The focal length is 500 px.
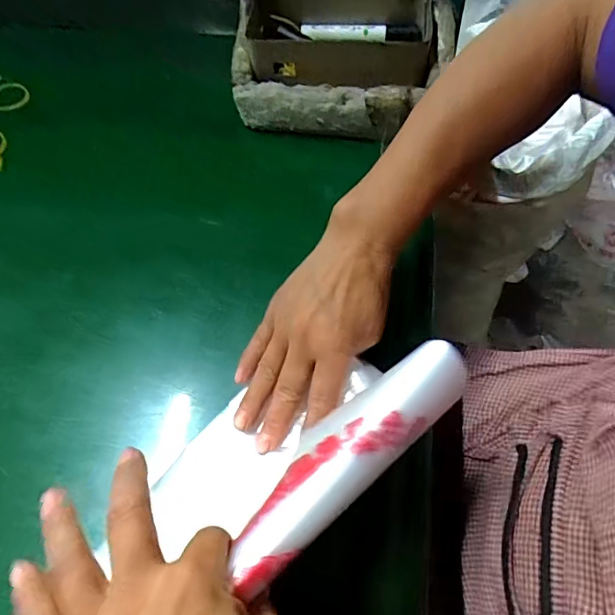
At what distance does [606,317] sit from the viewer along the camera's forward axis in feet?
3.550

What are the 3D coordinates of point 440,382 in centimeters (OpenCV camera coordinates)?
(7.4, 4.2, 27.0)

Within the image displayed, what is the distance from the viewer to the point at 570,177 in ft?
2.086

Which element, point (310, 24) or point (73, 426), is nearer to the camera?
point (73, 426)

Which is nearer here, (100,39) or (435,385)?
(435,385)

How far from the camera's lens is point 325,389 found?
0.330 m

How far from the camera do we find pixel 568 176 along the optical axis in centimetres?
63.5

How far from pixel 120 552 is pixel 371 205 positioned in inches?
9.68

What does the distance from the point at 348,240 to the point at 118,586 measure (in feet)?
0.763

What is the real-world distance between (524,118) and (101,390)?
358 millimetres

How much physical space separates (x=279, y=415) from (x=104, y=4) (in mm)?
511

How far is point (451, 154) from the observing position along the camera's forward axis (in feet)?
1.070

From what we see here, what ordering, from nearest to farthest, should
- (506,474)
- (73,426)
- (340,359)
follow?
1. (340,359)
2. (73,426)
3. (506,474)

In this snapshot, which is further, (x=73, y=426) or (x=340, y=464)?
(x=73, y=426)

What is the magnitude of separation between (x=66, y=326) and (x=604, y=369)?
459 mm

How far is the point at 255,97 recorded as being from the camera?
18.52 inches

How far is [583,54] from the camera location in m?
0.300

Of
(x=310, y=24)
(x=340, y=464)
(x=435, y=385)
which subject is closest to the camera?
(x=340, y=464)

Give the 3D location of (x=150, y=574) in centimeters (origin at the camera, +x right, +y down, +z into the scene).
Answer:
(-6.2, 10.7, 19.8)

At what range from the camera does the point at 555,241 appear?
3.832 ft

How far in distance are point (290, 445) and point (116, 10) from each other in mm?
524

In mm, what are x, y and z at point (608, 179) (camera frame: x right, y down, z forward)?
(757, -317, 1225)

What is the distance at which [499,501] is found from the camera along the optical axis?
43.1cm
